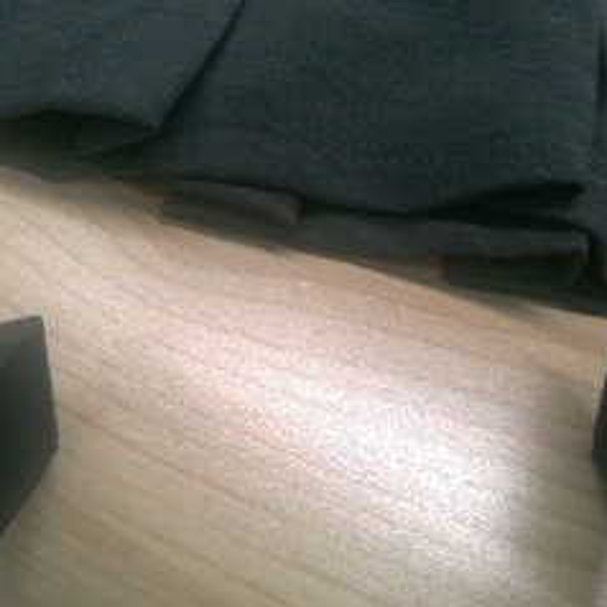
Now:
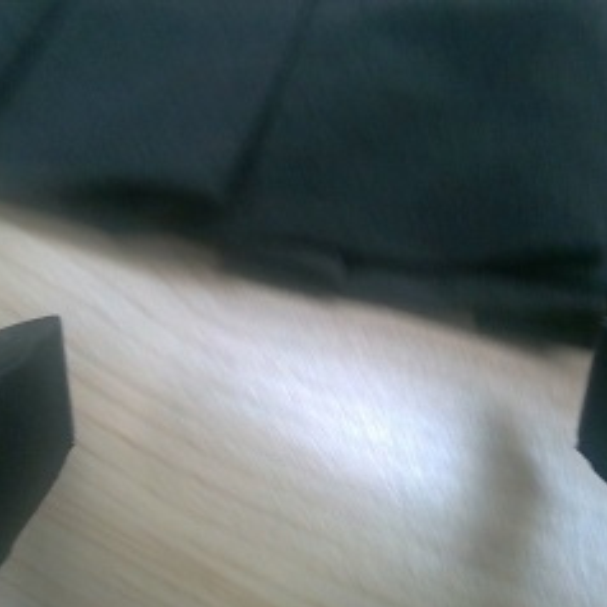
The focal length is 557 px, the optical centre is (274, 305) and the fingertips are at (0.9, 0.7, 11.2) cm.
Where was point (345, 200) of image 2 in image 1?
[300, 138]
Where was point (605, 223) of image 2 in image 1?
[586, 159]
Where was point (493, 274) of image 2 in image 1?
[461, 216]
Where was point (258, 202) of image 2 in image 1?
[204, 142]
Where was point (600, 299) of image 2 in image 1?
[580, 244]
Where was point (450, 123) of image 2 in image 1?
[417, 57]
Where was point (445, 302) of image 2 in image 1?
[406, 246]
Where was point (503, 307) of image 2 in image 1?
[472, 253]
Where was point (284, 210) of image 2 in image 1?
[233, 150]
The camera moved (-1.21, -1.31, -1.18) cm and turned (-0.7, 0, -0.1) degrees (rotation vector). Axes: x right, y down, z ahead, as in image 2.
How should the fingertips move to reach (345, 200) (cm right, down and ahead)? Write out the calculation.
Match in image 1: (300, 138)
Lens distortion: small
With the camera's turn undone = (300, 138) rotated by (0.7, 0, 0.1) degrees = (300, 131)
Parallax in y = 131 - 200 = -69 px
Pixels from centre = 131 - 305 = -174 px
Depth = (focal length · move down - pixels from centre · move ahead) / parallax = (557 · (-1.31) - (-174) · (-1.18)) / (-69) = (-729.67 - 205.32) / (-69) = -934.99 / (-69) = 13.6 cm
Right of the camera = (x - centre x) · depth / focal length = (345 - 274) · 13.6 / 557 = 1.7 cm
Down from the camera = (y - centre y) · depth / focal length = (200 - 305) · 13.6 / 557 = -2.6 cm
Offset = (right, down, depth) - fingertips = (1.7, -2.6, 13.6) - (0.9, 0.7, 11.2) = (0.8, -3.3, 2.4) cm
Between the fingers? no
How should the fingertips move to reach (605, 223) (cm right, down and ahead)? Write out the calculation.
Match in image 1: (586, 159)
Lens distortion: small
With the camera's turn undone = (586, 159) rotated by (0.7, 0, 0.1) degrees = (587, 152)
Parallax in y = 152 - 223 = -71 px
Pixels from centre = 152 - 305 = -153 px
Depth = (focal length · move down - pixels from centre · move ahead) / parallax = (557 · (-1.31) - (-153) · (-1.18)) / (-71) = (-729.67 - 180.54) / (-71) = -910.21 / (-71) = 12.8 cm
Right of the camera = (x - centre x) · depth / focal length = (605 - 274) · 12.8 / 557 = 7.6 cm
Down from the camera = (y - centre y) · depth / focal length = (223 - 305) · 12.8 / 557 = -1.9 cm
Offset = (right, down, depth) - fingertips = (7.6, -1.9, 12.8) - (0.9, 0.7, 11.2) = (6.7, -2.6, 1.6) cm
Between the fingers? no
